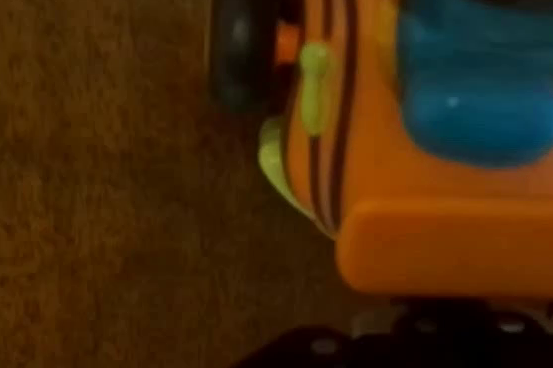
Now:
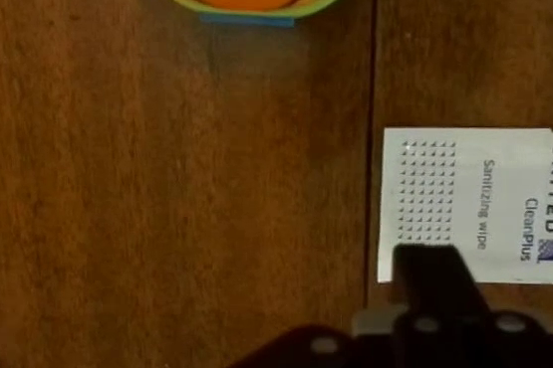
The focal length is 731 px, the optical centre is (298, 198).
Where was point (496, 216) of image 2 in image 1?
out of view
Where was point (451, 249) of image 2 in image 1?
moved
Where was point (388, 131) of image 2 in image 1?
out of view
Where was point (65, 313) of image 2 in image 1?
out of view
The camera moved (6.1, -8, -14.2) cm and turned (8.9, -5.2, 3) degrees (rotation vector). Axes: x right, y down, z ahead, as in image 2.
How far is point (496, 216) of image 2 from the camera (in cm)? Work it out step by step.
Same point in image 1: out of view, so can't triangulate
Depth by eye ≈ 28.7 cm
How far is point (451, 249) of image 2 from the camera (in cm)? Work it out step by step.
Same point in image 1: it moved, so can't triangulate
Depth by eye ≈ 16.8 cm
